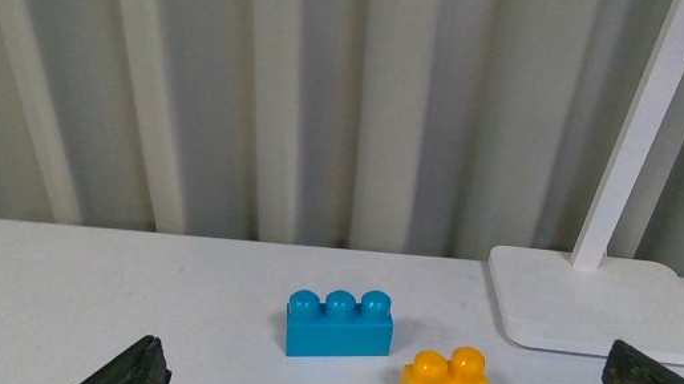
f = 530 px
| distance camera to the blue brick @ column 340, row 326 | 47.9 centimetres |
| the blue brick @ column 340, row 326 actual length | 9.5 centimetres |
